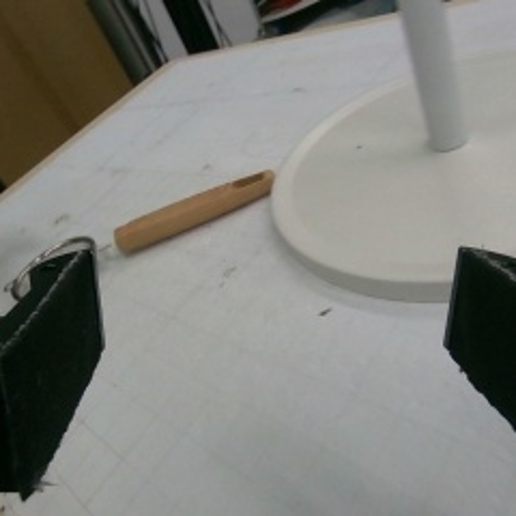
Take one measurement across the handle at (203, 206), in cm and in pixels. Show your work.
Actual span ≈ 11.7 cm
Edges: (117, 242), (275, 177)
Span in pixels = √((275 - 117)² + (242 - 177)²) = 171 px
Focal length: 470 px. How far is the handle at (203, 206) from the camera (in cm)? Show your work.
Depth = focal length × actual span / span in pixels = 470 × 11.7 / 171 = 32.2 cm
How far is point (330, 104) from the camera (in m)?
0.374
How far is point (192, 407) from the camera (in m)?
0.212
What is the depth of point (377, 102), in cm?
32.0
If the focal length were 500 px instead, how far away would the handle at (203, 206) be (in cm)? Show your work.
Depth = focal length × actual span / span in pixels = 500 × 11.7 / 171 = 34.2 cm
